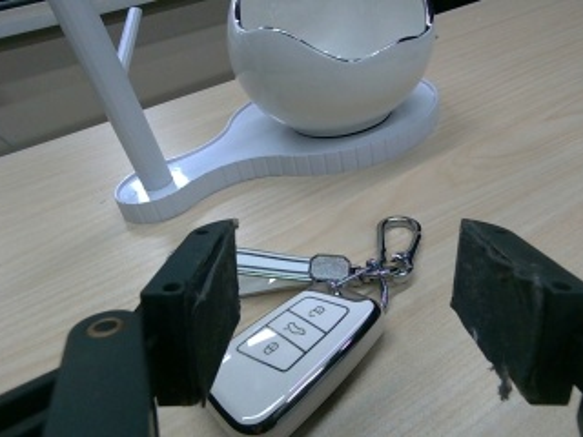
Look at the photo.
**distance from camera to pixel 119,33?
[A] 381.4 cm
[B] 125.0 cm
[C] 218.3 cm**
B

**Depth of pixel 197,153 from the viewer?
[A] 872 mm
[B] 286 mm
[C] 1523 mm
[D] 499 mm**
B

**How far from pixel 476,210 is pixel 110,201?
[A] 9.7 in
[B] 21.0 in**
A

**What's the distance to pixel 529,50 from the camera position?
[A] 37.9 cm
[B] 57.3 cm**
A

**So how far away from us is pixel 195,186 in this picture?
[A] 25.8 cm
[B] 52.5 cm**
A

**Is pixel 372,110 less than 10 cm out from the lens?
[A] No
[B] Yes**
A

